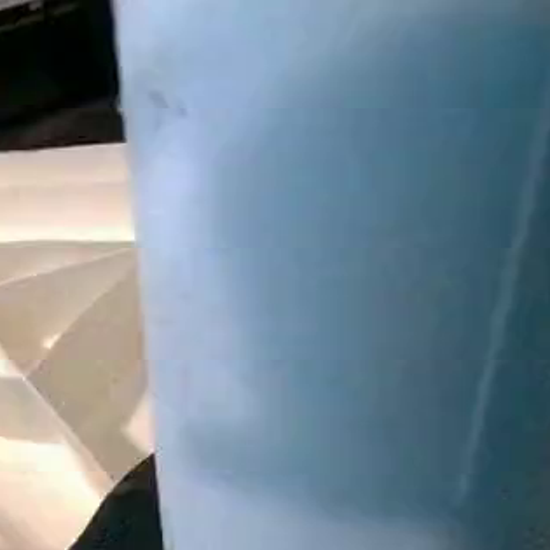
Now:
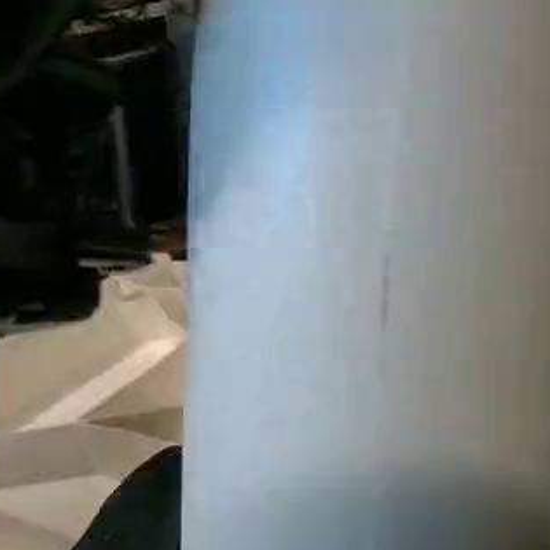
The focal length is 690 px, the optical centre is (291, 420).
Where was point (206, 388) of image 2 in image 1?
moved
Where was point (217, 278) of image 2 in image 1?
moved
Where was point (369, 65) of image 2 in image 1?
out of view
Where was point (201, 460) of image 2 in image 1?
moved
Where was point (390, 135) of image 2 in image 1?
out of view
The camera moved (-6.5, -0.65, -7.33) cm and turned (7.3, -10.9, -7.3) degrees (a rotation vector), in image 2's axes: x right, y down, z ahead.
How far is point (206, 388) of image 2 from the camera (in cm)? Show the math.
Same point in image 1: it moved, so can't triangulate
Depth: about 7.5 cm
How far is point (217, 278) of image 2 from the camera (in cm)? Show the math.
Same point in image 1: it moved, so can't triangulate
Depth: about 7.2 cm
